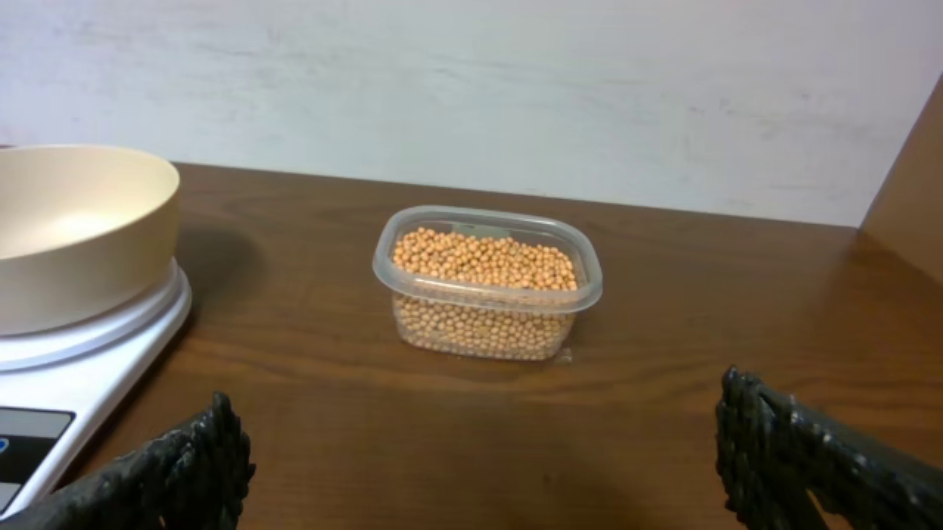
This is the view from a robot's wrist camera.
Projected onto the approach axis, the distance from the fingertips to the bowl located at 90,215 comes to 0.27 meters.
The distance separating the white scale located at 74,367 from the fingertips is 0.29 meters.
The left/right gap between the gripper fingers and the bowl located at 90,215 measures 0.29 meters to the left.
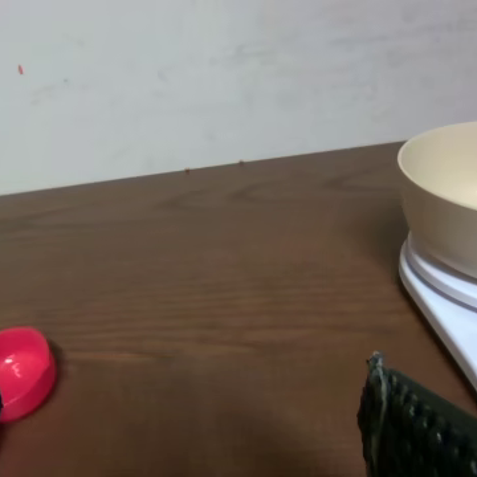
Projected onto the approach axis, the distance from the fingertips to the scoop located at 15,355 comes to 0.17 meters.
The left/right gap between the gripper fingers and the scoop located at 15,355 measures 0.12 meters to the left.
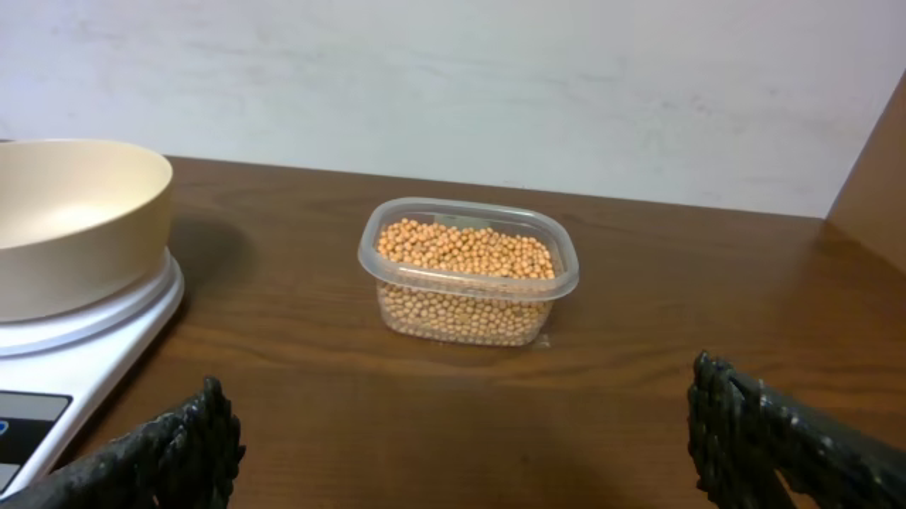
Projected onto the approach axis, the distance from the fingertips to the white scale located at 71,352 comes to 0.15 meters.
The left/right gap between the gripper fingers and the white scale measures 0.23 meters to the left.
